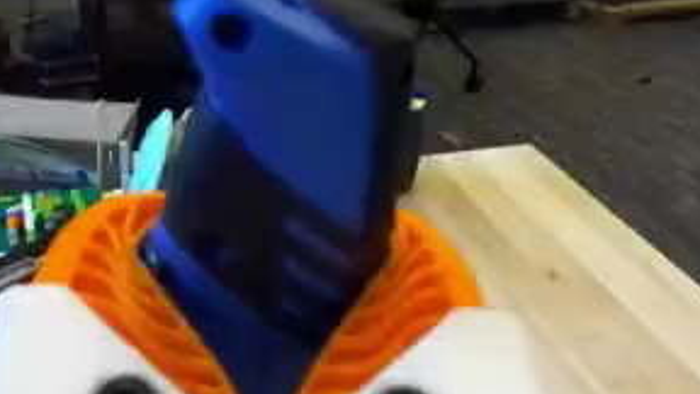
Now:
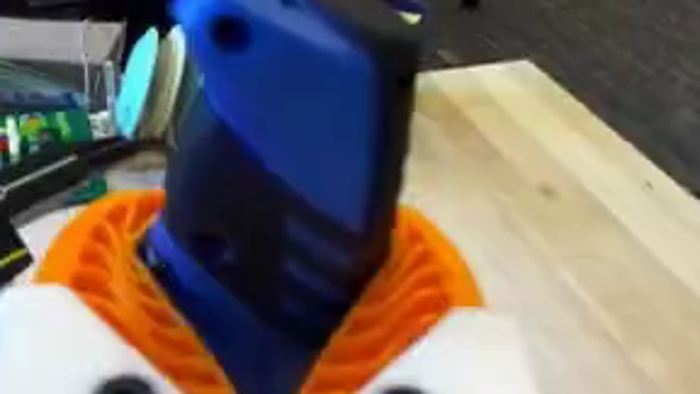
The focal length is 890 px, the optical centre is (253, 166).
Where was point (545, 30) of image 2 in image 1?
[547, 114]
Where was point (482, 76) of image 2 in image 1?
[485, 159]
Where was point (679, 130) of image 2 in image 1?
[682, 213]
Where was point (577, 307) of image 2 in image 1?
[580, 388]
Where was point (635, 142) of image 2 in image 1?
[639, 225]
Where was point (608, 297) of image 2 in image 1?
[611, 379]
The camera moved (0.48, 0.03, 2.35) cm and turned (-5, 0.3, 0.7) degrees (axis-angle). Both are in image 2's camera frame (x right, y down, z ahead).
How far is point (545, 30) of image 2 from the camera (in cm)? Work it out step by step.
In image 1: (547, 114)
Lens distortion: small
With the camera's turn undone = (547, 114) rotated by (5, -0.3, -0.7) degrees = (543, 32)
Parallax in x = 543 − 545 = -2 px, too small to triangulate
Depth by eye ≈ 333.3 cm
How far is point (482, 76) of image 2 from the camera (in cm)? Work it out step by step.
In image 1: (485, 159)
Lens distortion: small
With the camera's turn undone = (485, 159) rotated by (5, -0.3, -0.7) degrees = (481, 78)
Parallax in y = 78 − 76 = 2 px, too small to triangulate
Depth by eye ≈ 99.4 cm
